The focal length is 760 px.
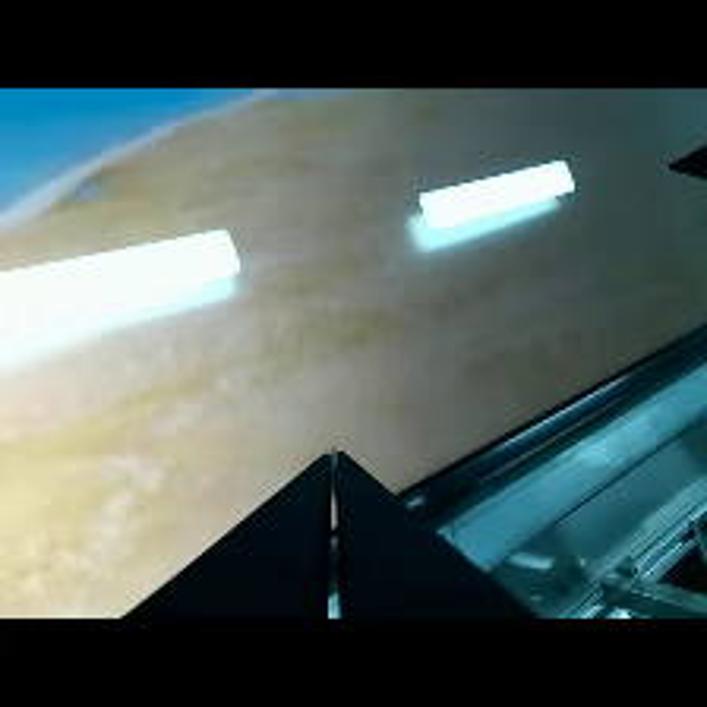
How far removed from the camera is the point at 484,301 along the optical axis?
54.8 cm

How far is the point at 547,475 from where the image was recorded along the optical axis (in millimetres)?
543

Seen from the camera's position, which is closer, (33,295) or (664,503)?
(33,295)

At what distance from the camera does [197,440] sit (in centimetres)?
40.4

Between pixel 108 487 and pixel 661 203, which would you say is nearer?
pixel 108 487

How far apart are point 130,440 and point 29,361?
6.2 cm

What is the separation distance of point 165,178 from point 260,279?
0.077 metres

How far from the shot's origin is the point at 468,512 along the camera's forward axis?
0.496 meters

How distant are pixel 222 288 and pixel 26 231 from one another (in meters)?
0.107

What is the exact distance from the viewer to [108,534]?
1.216 ft

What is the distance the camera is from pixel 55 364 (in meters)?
0.372

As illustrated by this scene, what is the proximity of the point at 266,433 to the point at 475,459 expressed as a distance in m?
0.175

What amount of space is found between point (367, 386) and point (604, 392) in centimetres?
25.1

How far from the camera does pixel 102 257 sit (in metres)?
0.394

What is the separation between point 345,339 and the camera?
46.7cm

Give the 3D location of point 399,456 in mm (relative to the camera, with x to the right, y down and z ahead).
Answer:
(44, 58, 483)

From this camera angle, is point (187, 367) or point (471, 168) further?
point (471, 168)

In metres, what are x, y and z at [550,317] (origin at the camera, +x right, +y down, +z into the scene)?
(0.172, -0.038, 0.589)

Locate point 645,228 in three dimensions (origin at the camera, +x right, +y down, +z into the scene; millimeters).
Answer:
(285, -124, 685)

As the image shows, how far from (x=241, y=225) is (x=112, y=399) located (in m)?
0.128

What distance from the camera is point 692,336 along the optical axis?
28.23 inches
